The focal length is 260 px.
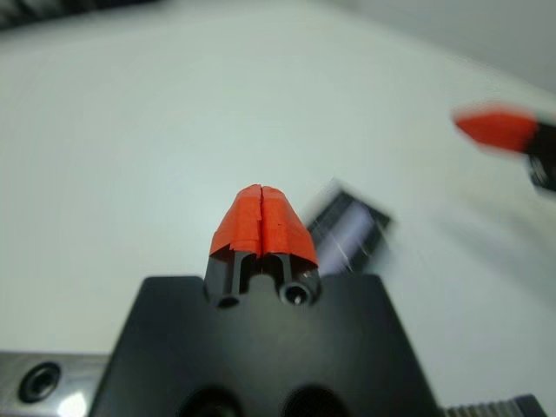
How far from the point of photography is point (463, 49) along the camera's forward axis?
24.76 inches

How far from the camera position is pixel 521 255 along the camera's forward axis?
25.0 centimetres

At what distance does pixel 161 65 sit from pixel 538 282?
22.49 inches

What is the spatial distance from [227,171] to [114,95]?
224 millimetres

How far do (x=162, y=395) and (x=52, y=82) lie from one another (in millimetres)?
494

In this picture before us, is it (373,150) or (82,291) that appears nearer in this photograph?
(82,291)

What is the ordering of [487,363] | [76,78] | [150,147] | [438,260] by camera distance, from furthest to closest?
[76,78] → [150,147] → [438,260] → [487,363]

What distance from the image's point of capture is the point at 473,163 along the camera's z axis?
34.8 centimetres

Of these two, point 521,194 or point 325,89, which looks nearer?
point 521,194

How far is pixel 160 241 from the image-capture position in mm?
223

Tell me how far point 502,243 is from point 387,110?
0.260 m

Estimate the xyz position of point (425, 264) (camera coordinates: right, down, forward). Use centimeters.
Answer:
(14.7, 4.1, 23.4)

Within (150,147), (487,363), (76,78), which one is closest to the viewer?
(487,363)

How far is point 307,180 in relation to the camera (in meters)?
0.289

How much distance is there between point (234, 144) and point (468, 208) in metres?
0.275

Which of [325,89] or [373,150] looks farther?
[325,89]

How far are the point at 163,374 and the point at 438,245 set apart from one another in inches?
10.87

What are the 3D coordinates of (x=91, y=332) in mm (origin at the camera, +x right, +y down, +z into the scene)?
(-114, 76, 174)

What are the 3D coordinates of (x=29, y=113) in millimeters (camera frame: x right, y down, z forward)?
(-290, -131, 319)

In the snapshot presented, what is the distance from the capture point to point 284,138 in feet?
1.110

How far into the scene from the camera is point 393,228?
10.06 inches

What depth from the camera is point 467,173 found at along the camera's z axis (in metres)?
0.331

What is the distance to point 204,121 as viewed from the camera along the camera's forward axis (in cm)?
34.7
